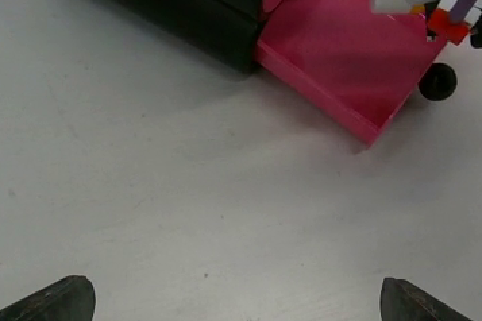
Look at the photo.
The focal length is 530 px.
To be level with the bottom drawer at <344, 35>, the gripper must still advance 34 centimeters.
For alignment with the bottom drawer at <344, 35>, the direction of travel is right.
